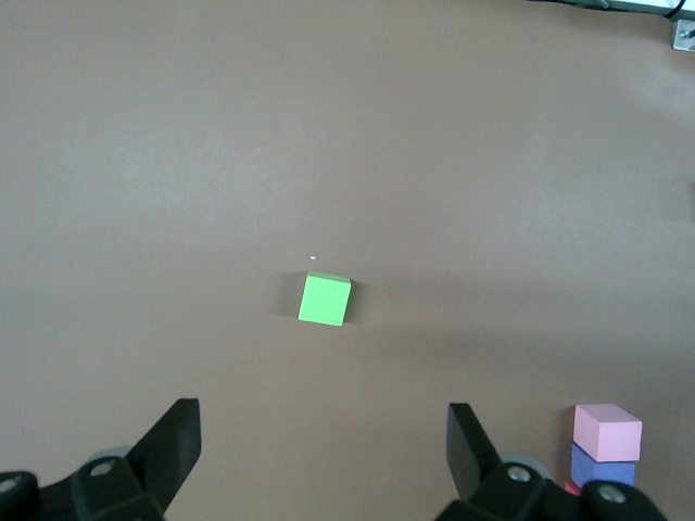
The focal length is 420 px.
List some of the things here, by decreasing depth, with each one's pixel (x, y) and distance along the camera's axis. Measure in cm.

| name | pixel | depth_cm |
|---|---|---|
| blue cube | [584, 469] | 63.0 |
| pink cube | [606, 432] | 60.1 |
| green cube | [325, 300] | 56.2 |

